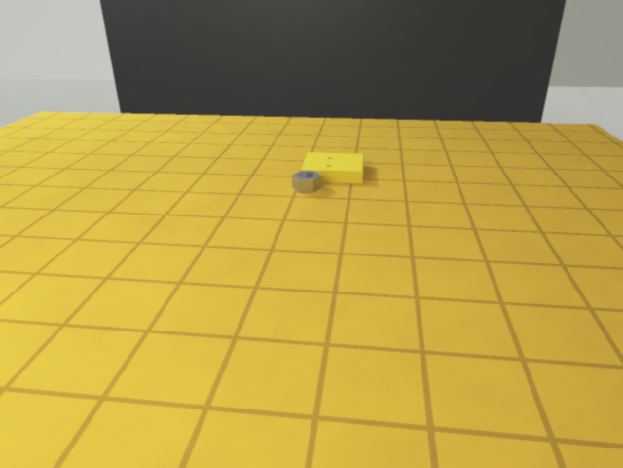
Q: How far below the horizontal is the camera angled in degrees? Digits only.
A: 27
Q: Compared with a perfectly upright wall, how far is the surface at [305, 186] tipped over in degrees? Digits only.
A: 0
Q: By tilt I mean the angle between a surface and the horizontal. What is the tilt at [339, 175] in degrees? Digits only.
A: 89
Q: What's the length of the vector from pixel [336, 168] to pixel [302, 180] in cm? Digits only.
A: 4.7
